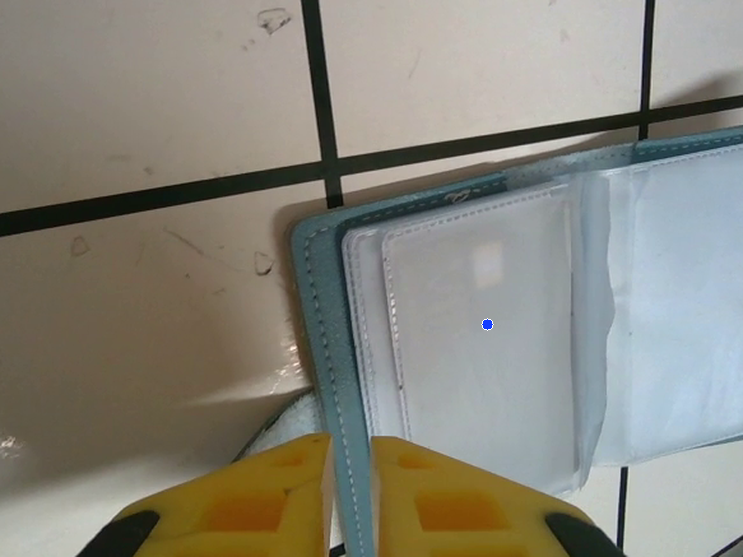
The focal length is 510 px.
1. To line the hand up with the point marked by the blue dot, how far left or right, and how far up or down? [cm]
Right by 3.4 cm / up by 0.6 cm.
